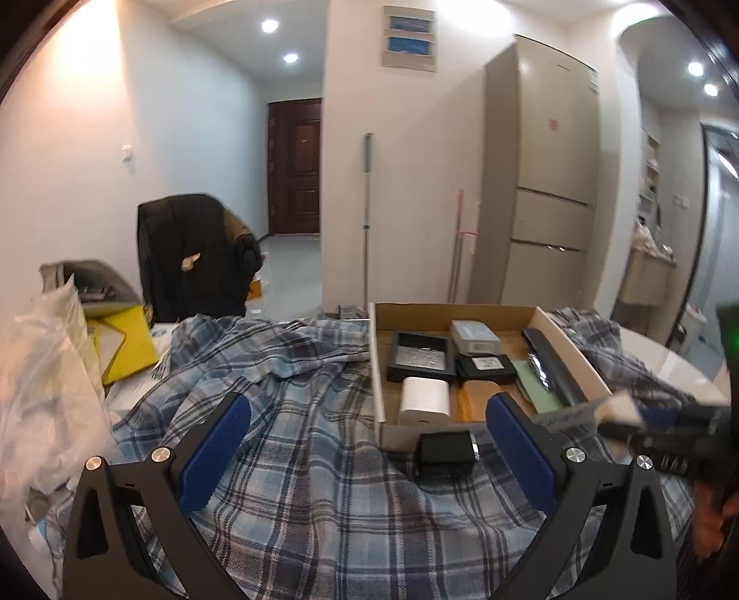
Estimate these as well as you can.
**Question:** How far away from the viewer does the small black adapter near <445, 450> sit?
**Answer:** 17.7 centimeters

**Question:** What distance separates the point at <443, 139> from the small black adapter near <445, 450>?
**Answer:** 164.8 centimeters

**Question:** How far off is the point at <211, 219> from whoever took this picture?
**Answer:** 112.4 centimeters

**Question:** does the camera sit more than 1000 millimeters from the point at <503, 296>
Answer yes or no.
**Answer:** yes

